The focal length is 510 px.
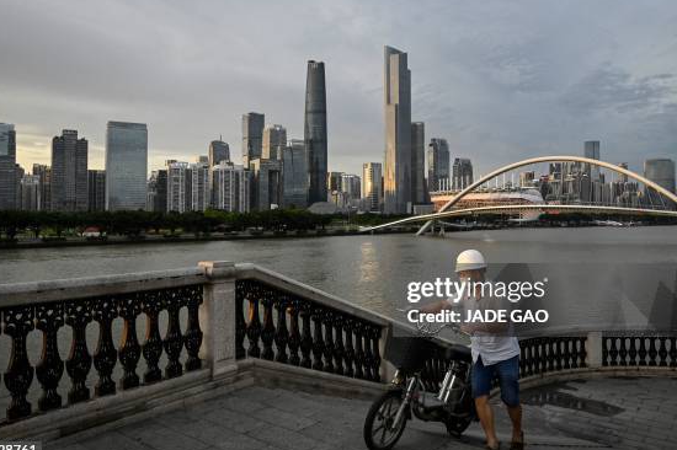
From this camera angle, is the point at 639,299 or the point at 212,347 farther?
the point at 639,299

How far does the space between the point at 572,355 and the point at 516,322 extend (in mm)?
5957

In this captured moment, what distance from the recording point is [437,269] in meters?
42.9

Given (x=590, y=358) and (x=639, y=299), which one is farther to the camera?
(x=639, y=299)

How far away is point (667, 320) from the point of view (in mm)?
22938

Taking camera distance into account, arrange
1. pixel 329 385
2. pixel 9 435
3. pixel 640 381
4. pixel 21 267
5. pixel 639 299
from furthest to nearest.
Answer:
1. pixel 21 267
2. pixel 639 299
3. pixel 640 381
4. pixel 329 385
5. pixel 9 435

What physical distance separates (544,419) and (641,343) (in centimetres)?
404

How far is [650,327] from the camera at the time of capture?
12.0 metres

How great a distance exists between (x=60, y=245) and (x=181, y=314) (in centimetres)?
6109

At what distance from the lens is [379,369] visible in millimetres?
7768

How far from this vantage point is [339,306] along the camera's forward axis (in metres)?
6.72

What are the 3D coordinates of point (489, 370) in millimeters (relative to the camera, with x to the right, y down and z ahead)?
(1418, 1374, 4876)

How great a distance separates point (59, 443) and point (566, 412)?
24.0 feet

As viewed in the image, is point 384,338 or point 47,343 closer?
point 47,343

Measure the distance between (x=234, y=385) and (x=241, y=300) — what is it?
0.92 m

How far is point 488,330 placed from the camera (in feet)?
15.3

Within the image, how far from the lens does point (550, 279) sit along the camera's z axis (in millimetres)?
34836

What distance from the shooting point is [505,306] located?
15.6ft

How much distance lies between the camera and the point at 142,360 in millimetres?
14383

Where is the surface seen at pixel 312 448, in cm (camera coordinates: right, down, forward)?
(-22, 185, 426)

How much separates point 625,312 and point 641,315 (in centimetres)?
61

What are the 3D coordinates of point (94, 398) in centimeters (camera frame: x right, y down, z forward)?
(-219, 156, 454)

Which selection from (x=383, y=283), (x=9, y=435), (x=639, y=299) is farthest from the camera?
(x=383, y=283)
